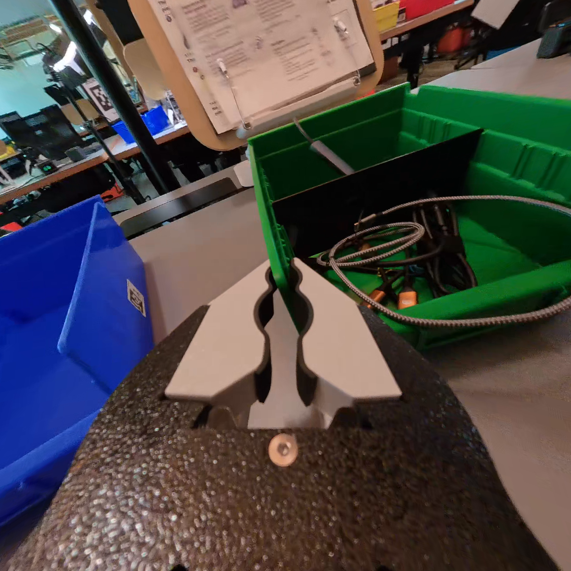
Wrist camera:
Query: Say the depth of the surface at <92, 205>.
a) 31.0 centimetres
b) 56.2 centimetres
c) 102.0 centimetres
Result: a
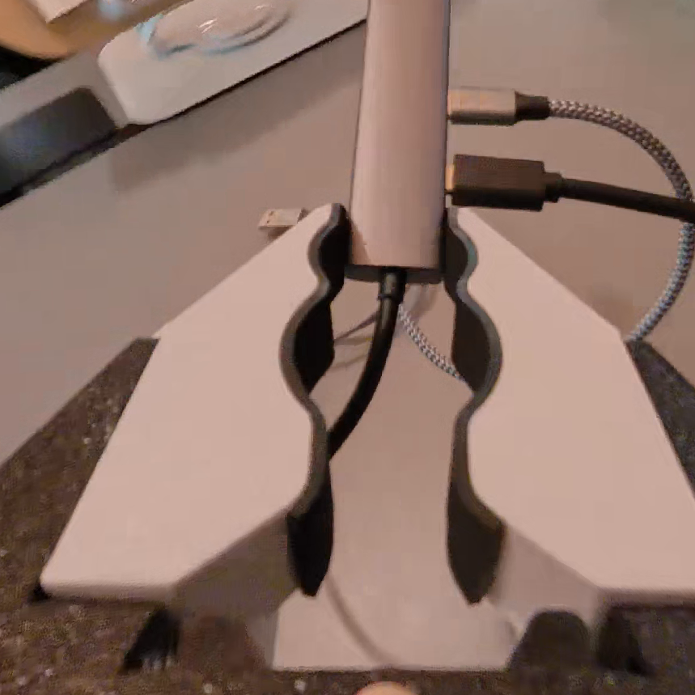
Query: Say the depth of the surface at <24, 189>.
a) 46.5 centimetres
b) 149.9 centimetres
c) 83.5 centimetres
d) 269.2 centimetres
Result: a
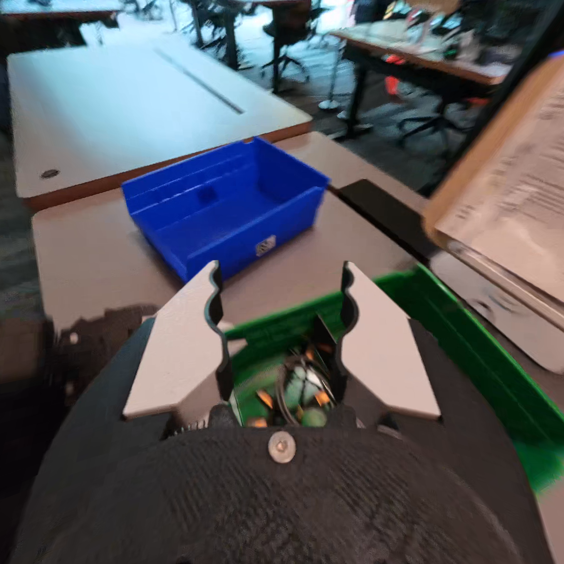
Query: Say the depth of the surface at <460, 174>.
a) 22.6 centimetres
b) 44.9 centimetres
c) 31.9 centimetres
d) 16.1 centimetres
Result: c
